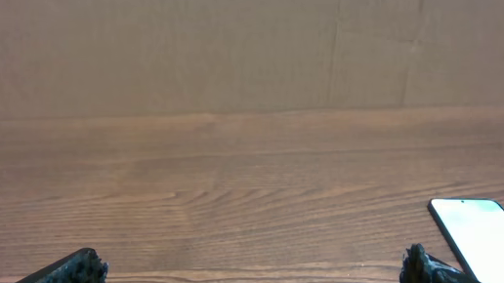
Operator: Measure the gap from the fingertips to the phone.
a. 7 inches
b. 12 inches
Robot: b
